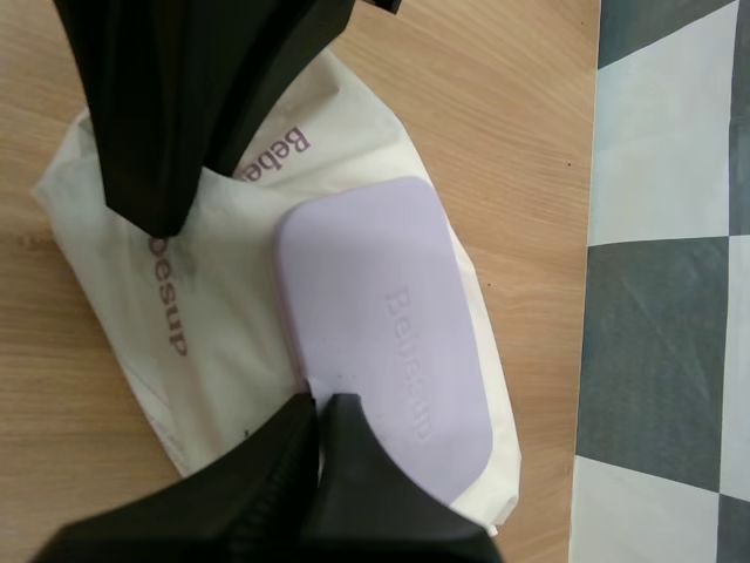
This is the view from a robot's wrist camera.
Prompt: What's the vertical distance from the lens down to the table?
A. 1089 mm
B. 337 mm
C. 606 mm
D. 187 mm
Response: D.

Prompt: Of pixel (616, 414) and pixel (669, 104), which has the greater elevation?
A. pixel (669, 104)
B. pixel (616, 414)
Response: A.

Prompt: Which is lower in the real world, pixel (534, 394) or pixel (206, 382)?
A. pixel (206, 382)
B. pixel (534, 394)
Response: B.

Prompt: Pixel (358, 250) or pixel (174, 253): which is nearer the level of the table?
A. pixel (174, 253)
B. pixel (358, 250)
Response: A.

